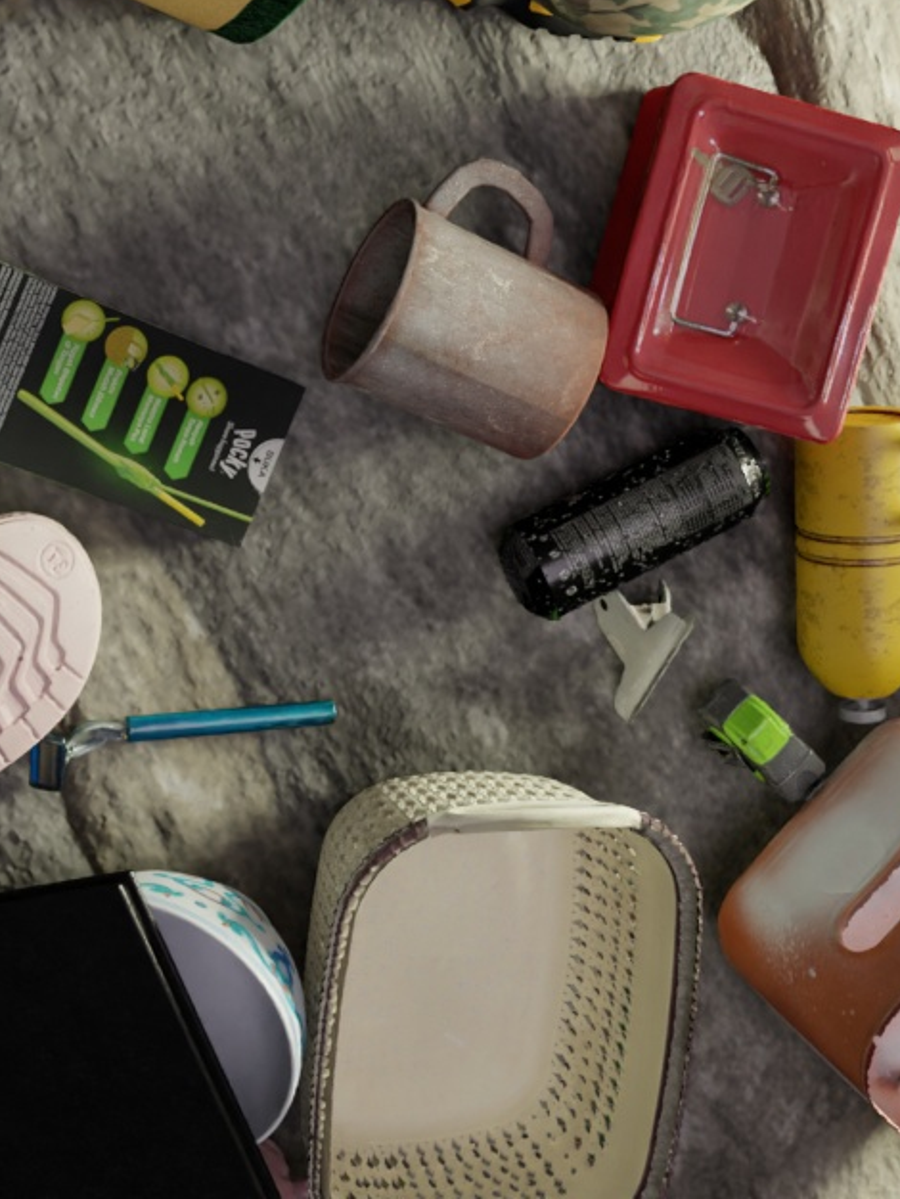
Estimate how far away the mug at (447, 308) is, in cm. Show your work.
Edges: (353, 255), (602, 364)
True span ≈ 12.6 cm
Span in pixels = sqrt((602 - 353)^2 + (364 - 255)^2) = 272 px
Focal length ≈ 1760 px
Depth = focal length * true span / span in pixels = 1760 * 12.6 / 272 = 81.5 cm
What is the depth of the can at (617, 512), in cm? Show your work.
Edges: (509, 584), (760, 454)
True span ≈ 14.2 cm
Span in pixels = sqrt((760 - 509)^2 + (584 - 454)^2) = 283 px
Depth = focal length * true span / span in pixels = 1760 * 14.2 / 283 = 88.3 cm
